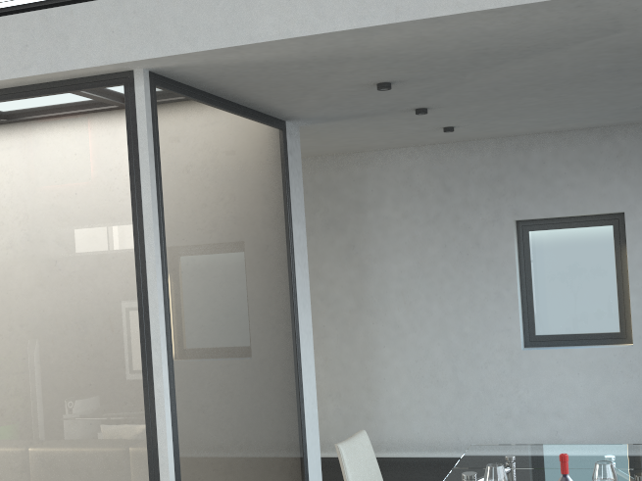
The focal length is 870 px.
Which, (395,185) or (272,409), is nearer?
(272,409)

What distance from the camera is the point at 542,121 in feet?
21.4

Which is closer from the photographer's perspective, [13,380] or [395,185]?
[13,380]

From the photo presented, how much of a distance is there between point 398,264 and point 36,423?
392 centimetres

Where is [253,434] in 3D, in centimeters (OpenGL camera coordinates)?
(-39, -112, -501)

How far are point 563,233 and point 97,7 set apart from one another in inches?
181

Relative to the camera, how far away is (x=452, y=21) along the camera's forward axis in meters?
3.61

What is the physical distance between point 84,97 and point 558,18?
224cm

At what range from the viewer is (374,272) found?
7.66 metres

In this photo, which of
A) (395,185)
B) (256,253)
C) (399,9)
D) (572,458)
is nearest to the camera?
(399,9)

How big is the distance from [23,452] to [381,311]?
3.86 meters

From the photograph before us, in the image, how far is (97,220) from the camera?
13.9 feet

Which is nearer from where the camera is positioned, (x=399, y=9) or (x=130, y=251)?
(x=399, y=9)

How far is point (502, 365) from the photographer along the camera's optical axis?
7280 mm

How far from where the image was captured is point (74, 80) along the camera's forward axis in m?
4.28

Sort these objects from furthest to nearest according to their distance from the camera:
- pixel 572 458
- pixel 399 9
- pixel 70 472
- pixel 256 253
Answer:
1. pixel 256 253
2. pixel 70 472
3. pixel 572 458
4. pixel 399 9

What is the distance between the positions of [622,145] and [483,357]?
210 cm

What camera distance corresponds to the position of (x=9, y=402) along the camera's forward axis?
4.40 metres

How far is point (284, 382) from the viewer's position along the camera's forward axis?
552cm

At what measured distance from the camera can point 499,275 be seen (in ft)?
23.9

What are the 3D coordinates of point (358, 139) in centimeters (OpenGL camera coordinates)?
(30, 80, -690)

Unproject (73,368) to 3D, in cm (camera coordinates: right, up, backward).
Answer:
(-120, -62, -427)

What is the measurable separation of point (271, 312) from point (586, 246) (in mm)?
3182
